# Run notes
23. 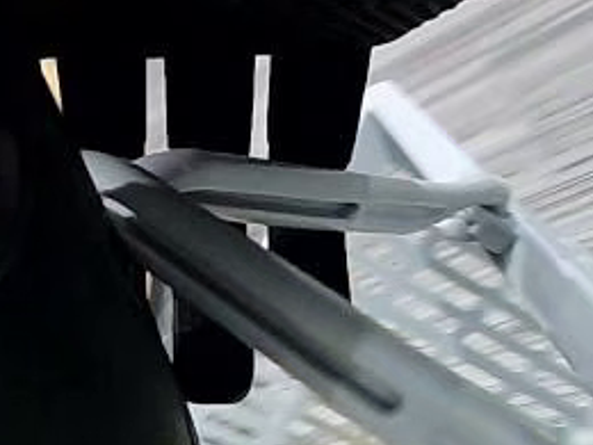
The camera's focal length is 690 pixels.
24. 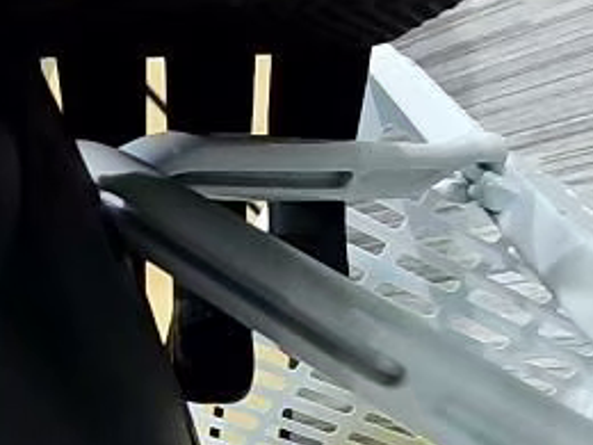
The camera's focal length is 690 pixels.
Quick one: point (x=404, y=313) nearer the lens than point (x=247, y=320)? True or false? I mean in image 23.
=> False.
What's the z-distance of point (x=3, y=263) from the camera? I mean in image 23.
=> 49 mm.
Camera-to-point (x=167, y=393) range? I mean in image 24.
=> 74 mm.
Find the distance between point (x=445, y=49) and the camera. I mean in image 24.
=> 1087 mm.
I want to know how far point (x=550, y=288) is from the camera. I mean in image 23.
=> 179 mm.
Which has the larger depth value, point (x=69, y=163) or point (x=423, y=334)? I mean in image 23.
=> Point (x=423, y=334).
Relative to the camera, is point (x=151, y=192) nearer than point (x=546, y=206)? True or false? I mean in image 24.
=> True.
